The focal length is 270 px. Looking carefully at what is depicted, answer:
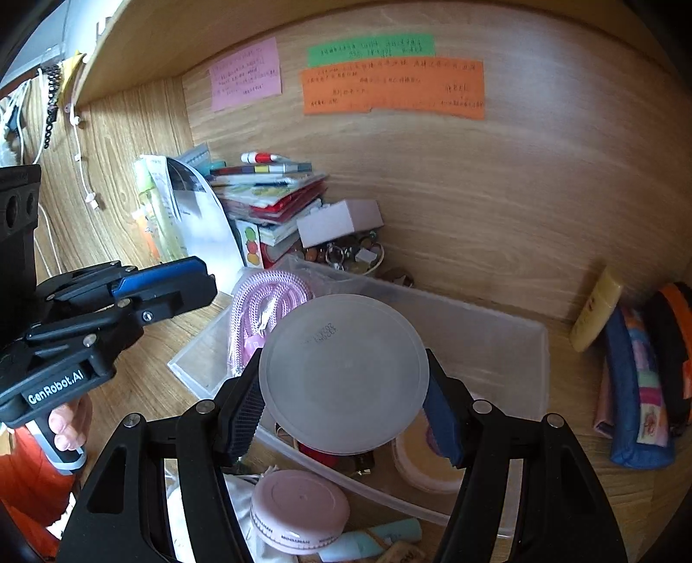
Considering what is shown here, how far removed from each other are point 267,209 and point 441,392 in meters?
0.234

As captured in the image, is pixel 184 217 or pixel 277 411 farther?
pixel 184 217

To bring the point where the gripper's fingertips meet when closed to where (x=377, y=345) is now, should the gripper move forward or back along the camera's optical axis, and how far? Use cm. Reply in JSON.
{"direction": "back", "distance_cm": 2.9}

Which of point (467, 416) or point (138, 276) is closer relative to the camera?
point (467, 416)

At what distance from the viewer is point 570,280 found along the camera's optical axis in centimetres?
23.2

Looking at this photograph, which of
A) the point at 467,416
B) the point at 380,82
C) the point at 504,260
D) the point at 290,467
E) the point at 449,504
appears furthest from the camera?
the point at 504,260

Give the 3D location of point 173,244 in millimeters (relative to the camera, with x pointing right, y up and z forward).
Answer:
(-260, 68, 348)

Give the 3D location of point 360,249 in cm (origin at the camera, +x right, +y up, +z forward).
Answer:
(2.0, 4.4, 30.2)

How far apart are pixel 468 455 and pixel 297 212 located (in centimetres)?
28.7

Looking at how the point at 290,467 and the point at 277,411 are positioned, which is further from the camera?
the point at 290,467

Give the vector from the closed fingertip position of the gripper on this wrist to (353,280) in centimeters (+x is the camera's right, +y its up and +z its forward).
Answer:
(0.9, 4.4, 11.6)

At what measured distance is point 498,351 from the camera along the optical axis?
20.7 cm

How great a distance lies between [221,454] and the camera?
0.062 metres

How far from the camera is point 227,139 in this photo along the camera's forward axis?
35.8 cm

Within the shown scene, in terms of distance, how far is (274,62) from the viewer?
9.61 inches

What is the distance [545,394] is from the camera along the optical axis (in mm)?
129

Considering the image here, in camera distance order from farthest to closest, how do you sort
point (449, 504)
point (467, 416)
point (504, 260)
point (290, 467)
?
point (504, 260) > point (290, 467) > point (449, 504) > point (467, 416)

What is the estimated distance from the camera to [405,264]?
1.120ft

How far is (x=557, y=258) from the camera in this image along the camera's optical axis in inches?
9.06

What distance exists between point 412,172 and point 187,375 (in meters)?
0.290

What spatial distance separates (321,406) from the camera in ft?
0.289

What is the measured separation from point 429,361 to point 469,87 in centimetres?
25.1

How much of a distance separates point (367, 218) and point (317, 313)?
0.204 meters

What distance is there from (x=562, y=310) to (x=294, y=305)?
32.3 cm

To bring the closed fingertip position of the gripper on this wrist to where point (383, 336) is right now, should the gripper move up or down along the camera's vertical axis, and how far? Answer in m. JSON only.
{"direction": "up", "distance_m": 0.018}

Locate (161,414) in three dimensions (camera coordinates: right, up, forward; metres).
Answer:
(-0.192, -0.134, 0.213)

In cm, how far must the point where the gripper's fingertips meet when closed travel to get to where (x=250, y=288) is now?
12.0
